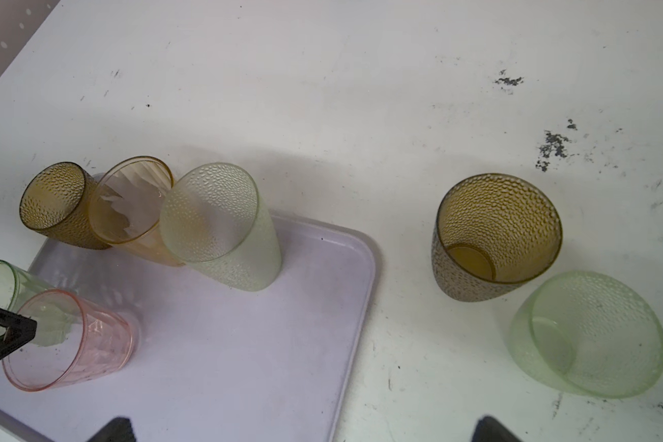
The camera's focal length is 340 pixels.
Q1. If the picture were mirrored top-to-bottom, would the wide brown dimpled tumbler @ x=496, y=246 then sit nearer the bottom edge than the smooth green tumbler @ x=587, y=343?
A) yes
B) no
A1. A) yes

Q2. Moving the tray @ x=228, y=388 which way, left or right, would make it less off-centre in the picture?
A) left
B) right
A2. B) right

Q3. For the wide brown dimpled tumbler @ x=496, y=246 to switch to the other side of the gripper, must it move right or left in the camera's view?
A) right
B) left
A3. B) left

